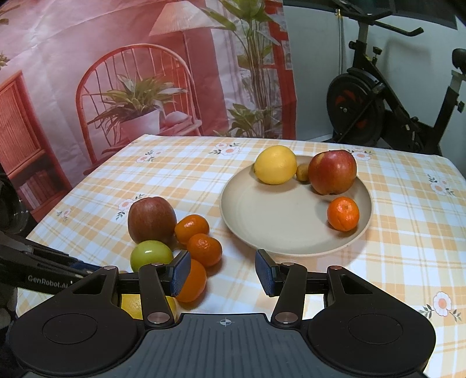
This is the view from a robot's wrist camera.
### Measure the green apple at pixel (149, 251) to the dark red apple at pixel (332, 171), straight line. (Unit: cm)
23.0 cm

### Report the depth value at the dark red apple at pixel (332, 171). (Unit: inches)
9.6 in

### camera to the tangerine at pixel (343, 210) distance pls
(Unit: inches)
8.4 in

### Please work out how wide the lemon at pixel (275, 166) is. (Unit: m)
0.062 m

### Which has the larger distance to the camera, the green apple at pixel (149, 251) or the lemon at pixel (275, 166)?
the lemon

